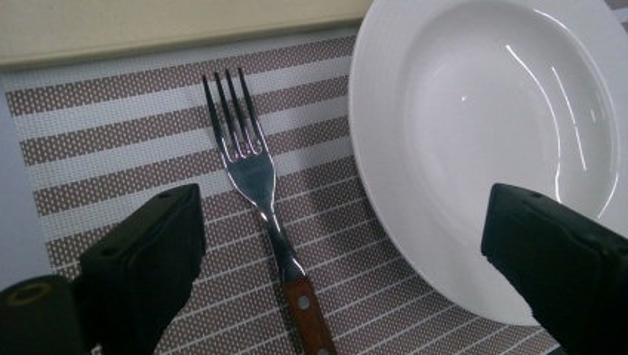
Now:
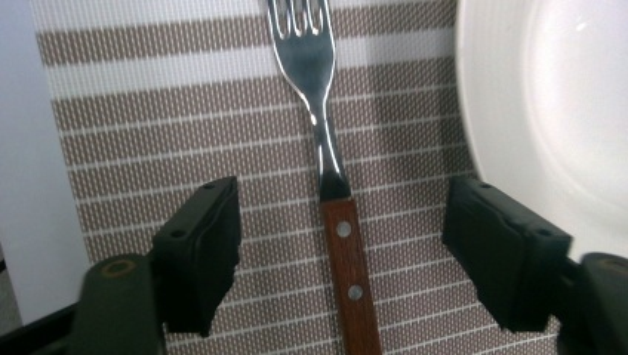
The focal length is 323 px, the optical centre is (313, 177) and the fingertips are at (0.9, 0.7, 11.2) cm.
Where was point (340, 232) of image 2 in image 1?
[301, 305]
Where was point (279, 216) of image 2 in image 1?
[249, 302]
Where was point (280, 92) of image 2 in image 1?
[236, 202]
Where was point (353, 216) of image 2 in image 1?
[309, 290]
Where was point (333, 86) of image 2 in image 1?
[277, 190]
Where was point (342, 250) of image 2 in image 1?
[306, 320]
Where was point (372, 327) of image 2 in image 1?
out of view
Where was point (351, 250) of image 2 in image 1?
[313, 319]
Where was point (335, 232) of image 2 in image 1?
[297, 307]
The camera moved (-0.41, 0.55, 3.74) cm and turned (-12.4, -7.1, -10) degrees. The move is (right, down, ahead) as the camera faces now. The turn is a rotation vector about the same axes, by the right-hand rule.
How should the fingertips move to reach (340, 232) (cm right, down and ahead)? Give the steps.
Same point in image 1: (301, 305)
Lens distortion: small
Corrected for the turn = (301, 305) rotated by (12.4, 7.1, 10) degrees = (326, 229)
Shift in x = 326 - 340 = -14 px
Pixels from centre = 326 - 313 = 13 px
Depth = (focal length * move right - pixels from centre * move ahead) / shift = (323 * (-0.41) - 13 * 3.74) / (-14) = (-132.43 - 48.62) / (-14) = -181.05 / (-14) = 12.9 cm
Right of the camera = (x - centre x) * depth / focal length = (340 - 313) * 12.9 / 323 = 1.1 cm
Down from the camera = (y - centre y) * depth / focal length = (232 - 177) * 12.9 / 323 = 2.2 cm
From the fingertips = (right, down, depth) - fingertips = (1.1, 2.2, 12.9) - (0.9, 0.7, 11.2) = (0.2, 1.5, 1.7) cm
Between the fingers? no
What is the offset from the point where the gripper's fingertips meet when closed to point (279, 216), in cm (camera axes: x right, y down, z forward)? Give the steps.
Same point in image 1: (249, 302)
Lens distortion: small
Corrected for the turn = (249, 302) rotated by (12.4, 7.1, 10) degrees = (279, 217)
Shift in y = 217 - 216 = 1 px, too small to triangulate
Depth ≈ 13.1 cm
Right of the camera = (x - centre x) * depth / focal length = (279 - 313) * 13.1 / 323 = -1.4 cm
Down from the camera = (y - centre y) * depth / focal length = (216 - 177) * 13.1 / 323 = 1.6 cm
From the fingertips = (right, down, depth) - fingertips = (-1.4, 1.6, 13.1) - (0.9, 0.7, 11.2) = (-2.3, 0.9, 1.9) cm
Between the fingers? maybe
